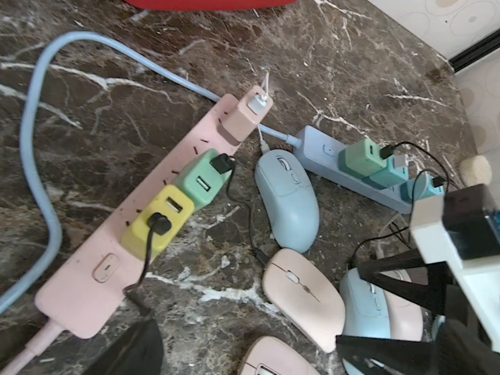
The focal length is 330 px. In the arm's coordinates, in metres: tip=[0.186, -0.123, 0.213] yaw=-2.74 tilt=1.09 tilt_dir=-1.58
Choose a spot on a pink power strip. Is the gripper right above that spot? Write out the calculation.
Pink power strip: pixel (81, 296)
Going straight down, the gripper lands at: (126, 338)
Gap right in the image ~ -0.039 m
Gap up in the image ~ 0.023 m
Image right, in the arm's axes = (cos(yaw), sin(yaw)) = (cos(-2.74), sin(-2.74)) = (-0.920, -0.391)
Image up, in the arm's axes = (-sin(yaw), cos(yaw)) = (0.391, -0.920)
Move = gap right * image right + gap up * image up = -0.039 * (-0.920, -0.391) + 0.023 * (0.391, -0.920) = (0.045, -0.006) m
Target = tip + move = (0.186, -0.123) + (0.045, -0.006) = (0.231, -0.129) m
Length of the move = sqrt(0.045**2 + (-0.006)**2) = 0.045 m
Lined up (within 0.02 m)? 0.045 >= 0.02, so no
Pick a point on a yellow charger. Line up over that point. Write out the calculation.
Yellow charger: pixel (171, 203)
Going straight down, the gripper lands at: (126, 338)
Gap right in the image ~ -0.004 m
Gap up in the image ~ 0.079 m
Image right, in the arm's axes = (cos(yaw), sin(yaw)) = (cos(-2.74), sin(-2.74)) = (-0.920, -0.391)
Image up, in the arm's axes = (-sin(yaw), cos(yaw)) = (0.391, -0.920)
Move = gap right * image right + gap up * image up = -0.004 * (-0.920, -0.391) + 0.079 * (0.391, -0.920) = (0.035, -0.071) m
Target = tip + move = (0.186, -0.123) + (0.035, -0.071) = (0.221, -0.194) m
Length of the move = sqrt(0.035**2 + (-0.071)**2) = 0.079 m
Lined up before the move (within 0.02 m)? 0.079 >= 0.02, so no
